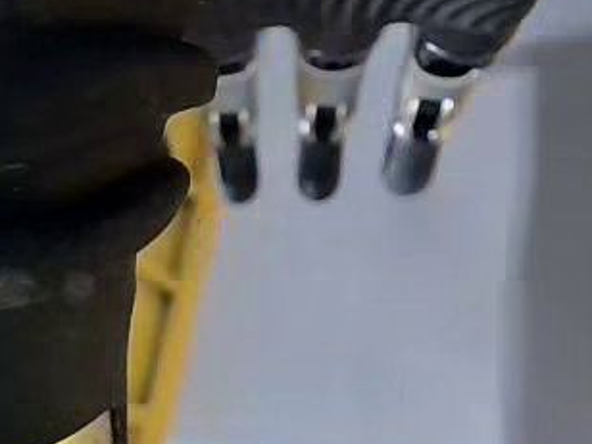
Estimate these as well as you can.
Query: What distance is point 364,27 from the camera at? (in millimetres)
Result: About 99 mm
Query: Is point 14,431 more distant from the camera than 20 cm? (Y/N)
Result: N
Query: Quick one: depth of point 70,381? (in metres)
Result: About 0.066 m
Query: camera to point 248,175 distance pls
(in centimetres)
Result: About 18.0 cm
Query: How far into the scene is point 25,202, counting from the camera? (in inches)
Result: About 2.2 in
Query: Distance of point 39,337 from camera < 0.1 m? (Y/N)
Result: Y
